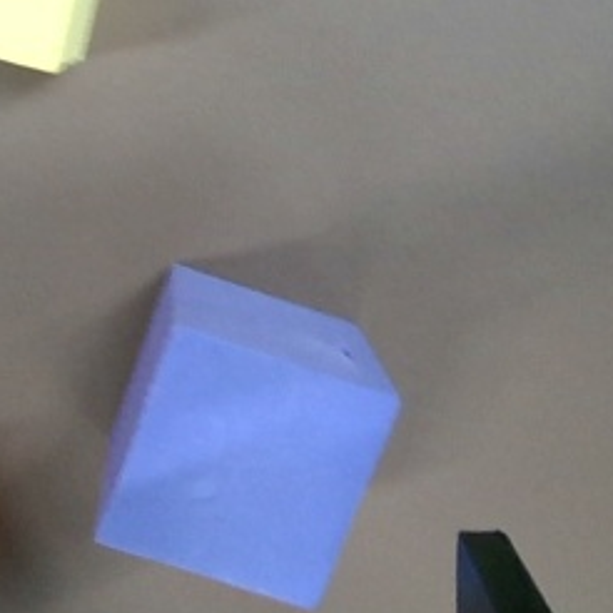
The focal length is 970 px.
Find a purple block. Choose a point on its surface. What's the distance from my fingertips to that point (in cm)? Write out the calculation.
Where the fingertips would meet: pixel (174, 552), depth: about 16.4 cm
Purple block: pixel (262, 402), depth: about 23.4 cm
Forward = object depth - fingertip depth = 23.4 - 16.4 = 7.0 cm
Right of the fingertips: about 1.7 cm
Down from the fingertips: about -1.1 cm
Distance = sqrt(forward^2 + right^2 + down^2) = sqrt(7.0^2 + 1.7^2 + (-1.1)^2) = 7.3 cm
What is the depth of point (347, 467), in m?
0.238
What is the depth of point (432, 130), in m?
0.284
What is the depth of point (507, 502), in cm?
30.7
